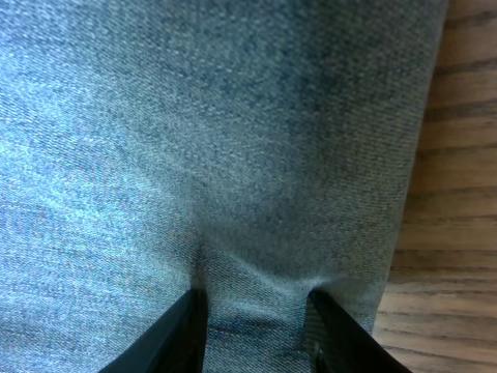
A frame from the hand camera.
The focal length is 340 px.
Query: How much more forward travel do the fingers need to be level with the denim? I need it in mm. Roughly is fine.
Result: 6
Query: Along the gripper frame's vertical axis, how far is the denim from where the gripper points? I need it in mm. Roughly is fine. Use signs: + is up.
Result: 48
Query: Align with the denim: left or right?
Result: left
